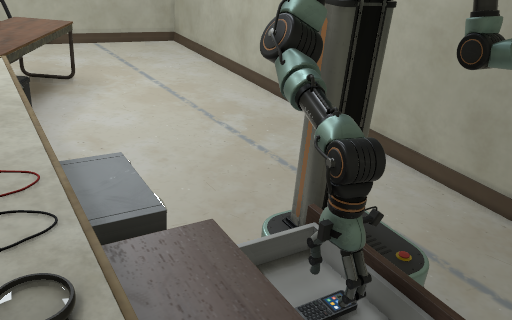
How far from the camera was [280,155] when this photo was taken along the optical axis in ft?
8.711

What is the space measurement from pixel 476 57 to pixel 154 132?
198.9 cm

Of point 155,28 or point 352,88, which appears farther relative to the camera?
point 155,28

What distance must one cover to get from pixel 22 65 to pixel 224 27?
1.721 meters

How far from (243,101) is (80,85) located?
1232 millimetres

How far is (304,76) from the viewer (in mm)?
819

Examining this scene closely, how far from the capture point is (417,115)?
2.575 metres

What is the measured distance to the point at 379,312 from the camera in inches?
33.60

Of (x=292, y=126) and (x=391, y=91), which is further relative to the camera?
(x=292, y=126)

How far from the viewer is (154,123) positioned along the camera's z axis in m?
2.937

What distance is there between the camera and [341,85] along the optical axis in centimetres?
128.8

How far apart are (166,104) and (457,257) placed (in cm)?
215.6

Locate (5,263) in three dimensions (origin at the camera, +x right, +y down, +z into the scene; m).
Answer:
(-0.292, 0.120, 0.544)

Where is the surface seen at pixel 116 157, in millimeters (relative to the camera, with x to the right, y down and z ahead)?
(-313, -6, 1048)

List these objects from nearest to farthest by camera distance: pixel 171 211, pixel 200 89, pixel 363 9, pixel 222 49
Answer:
pixel 363 9
pixel 171 211
pixel 200 89
pixel 222 49

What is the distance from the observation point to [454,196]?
2376 mm

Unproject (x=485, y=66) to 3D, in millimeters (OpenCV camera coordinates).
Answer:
(597, -243, 1214)

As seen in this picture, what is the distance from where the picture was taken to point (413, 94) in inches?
101.42

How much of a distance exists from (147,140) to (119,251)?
1.972 meters

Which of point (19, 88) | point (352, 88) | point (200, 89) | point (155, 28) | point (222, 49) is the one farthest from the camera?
point (155, 28)

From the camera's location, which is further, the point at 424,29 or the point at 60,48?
the point at 60,48

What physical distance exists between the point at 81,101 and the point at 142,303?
2.790 meters

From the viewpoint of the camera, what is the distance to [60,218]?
0.636 metres
